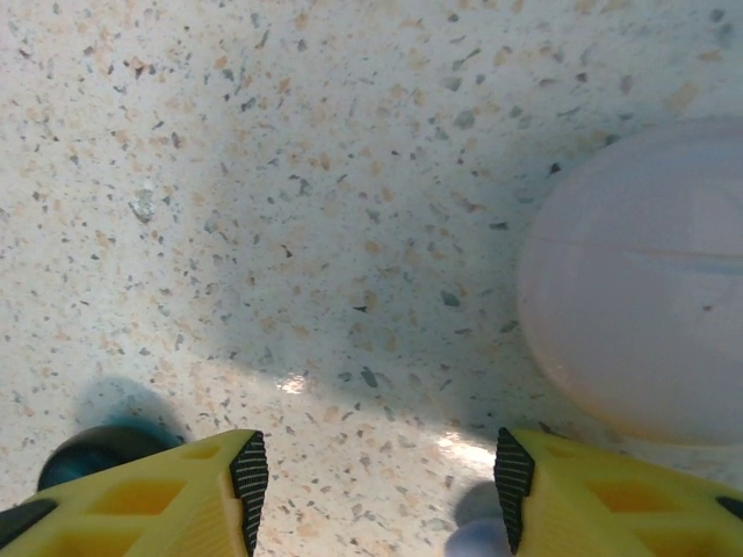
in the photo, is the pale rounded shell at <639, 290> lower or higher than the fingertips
higher
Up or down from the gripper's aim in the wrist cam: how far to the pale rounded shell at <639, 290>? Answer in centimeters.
up 4.3cm
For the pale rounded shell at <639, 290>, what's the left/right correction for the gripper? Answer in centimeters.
right 3.6cm
